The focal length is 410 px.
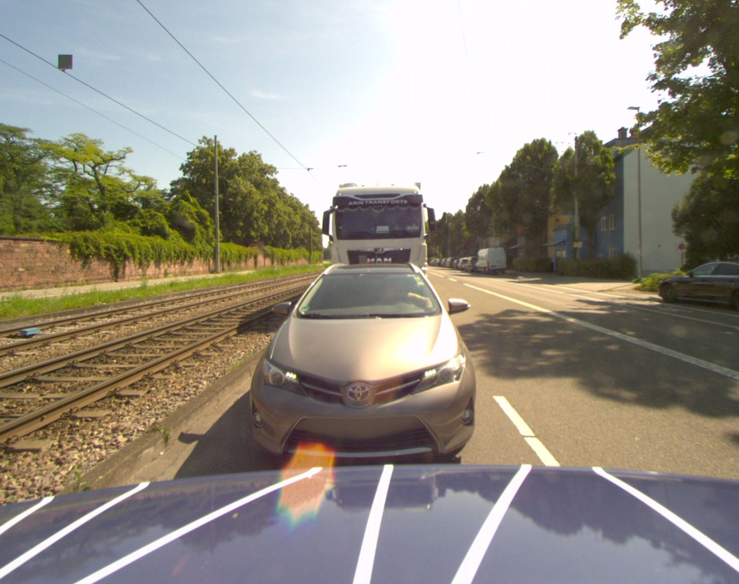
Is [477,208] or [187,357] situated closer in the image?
[187,357]

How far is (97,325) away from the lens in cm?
1091

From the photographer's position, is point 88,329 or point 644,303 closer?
point 88,329

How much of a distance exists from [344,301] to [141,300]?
12280 millimetres

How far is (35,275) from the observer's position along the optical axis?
680 inches

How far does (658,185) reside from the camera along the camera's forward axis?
29169mm

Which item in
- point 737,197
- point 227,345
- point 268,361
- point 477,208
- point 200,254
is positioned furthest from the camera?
point 477,208

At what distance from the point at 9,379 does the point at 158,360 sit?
1.88m

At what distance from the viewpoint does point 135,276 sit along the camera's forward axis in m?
23.7

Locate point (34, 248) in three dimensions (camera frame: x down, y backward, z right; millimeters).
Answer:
(-1836, -17192, -13553)

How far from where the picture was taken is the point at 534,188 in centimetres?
3935

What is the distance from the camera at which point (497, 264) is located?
1555 inches

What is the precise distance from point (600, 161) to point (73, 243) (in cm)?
3223

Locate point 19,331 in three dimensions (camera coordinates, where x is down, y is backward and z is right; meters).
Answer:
(0.85, -9.79, -7.93)

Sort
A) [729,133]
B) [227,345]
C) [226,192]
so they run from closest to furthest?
[227,345], [729,133], [226,192]

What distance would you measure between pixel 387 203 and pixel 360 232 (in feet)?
4.98

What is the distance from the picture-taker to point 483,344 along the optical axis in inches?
295

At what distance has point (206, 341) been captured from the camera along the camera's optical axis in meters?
8.71

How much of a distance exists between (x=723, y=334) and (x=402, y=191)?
305 inches

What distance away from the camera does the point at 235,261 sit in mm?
40832

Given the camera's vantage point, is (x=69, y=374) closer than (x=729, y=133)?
Yes

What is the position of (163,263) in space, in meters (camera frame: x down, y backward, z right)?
(-1.88, -26.48, -12.96)

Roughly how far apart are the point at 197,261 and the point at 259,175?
110ft
